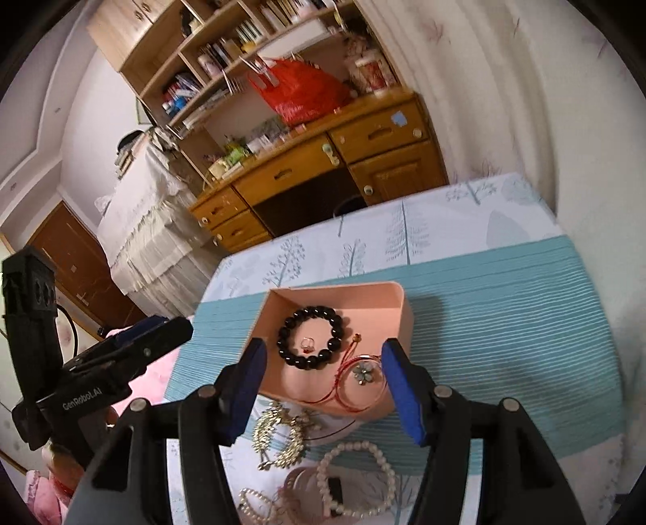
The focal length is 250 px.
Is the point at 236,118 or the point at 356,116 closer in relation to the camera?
the point at 356,116

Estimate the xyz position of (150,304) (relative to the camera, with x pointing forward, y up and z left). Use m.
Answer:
(1.827, -0.242, 1.570)

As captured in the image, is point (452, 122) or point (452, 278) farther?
point (452, 122)

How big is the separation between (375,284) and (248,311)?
0.239 m

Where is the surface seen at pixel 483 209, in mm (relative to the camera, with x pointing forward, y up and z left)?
(277, 93, -218)

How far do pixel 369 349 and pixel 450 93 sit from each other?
514mm

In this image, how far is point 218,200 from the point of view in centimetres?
107.3

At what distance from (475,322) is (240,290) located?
0.394 m

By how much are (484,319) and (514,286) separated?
0.172 ft

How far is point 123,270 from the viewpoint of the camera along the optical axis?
1571mm

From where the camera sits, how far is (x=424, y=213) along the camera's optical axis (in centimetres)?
33.4

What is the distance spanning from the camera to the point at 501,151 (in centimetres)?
34.6

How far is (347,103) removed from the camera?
2.897ft

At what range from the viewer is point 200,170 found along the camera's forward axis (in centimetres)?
121.8

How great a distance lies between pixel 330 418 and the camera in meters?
0.217

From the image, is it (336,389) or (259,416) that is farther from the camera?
(259,416)

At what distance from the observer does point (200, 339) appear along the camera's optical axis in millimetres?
423
